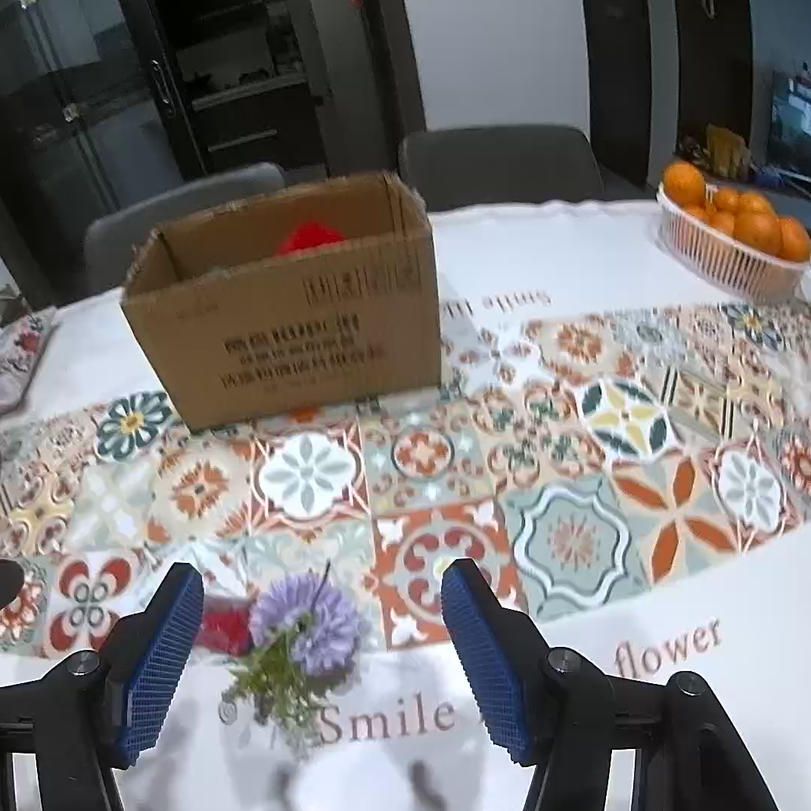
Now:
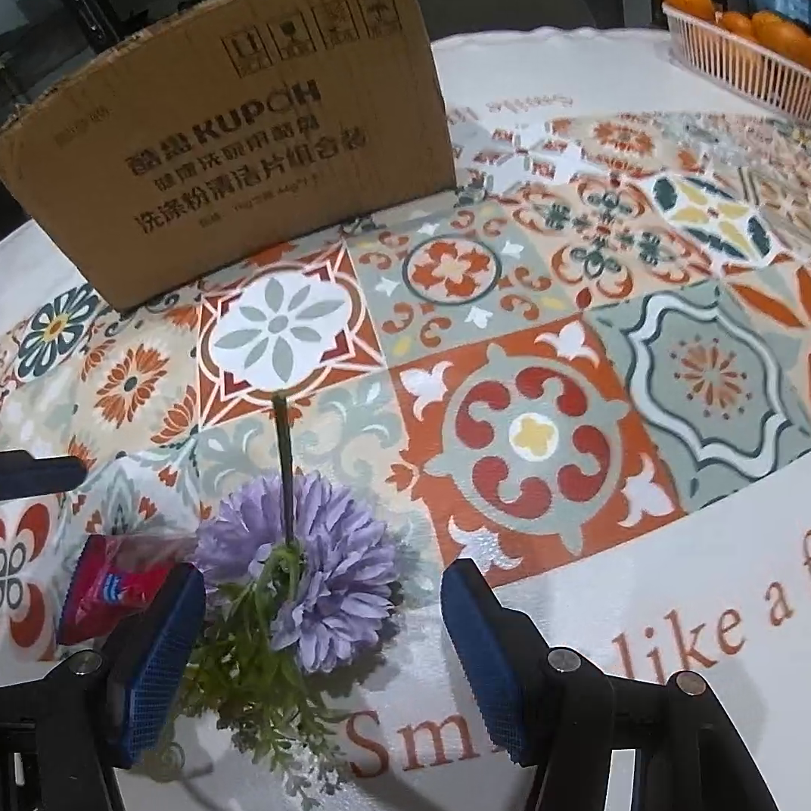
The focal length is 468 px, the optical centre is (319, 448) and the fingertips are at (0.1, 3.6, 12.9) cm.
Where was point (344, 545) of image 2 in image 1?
[333, 614]
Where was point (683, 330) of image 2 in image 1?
[563, 511]
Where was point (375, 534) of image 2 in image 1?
[350, 611]
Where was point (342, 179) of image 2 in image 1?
[363, 376]
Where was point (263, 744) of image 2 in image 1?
[276, 714]
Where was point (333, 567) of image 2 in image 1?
[327, 623]
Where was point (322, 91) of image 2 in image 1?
[360, 322]
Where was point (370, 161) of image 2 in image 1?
[384, 366]
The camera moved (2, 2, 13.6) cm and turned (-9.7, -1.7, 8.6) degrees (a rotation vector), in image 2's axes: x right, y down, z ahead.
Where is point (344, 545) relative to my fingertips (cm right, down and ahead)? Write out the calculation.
Match in image 1: (333, 614)
Lens distortion: too large to triangulate
Estimated depth ≈ 13.4 cm
Right of the camera = (x − centre x) × depth / focal length = (344 − 319) × 13.4 / 468 = 0.7 cm
Down from the camera = (y − centre y) × depth / focal length = (545 − 448) × 13.4 / 468 = 2.8 cm
Offset = (right, down, depth) − fingertips = (0.7, 2.8, 13.4) − (0.1, 3.6, 12.9) = (0.6, -0.8, 0.5) cm
Between the fingers? maybe
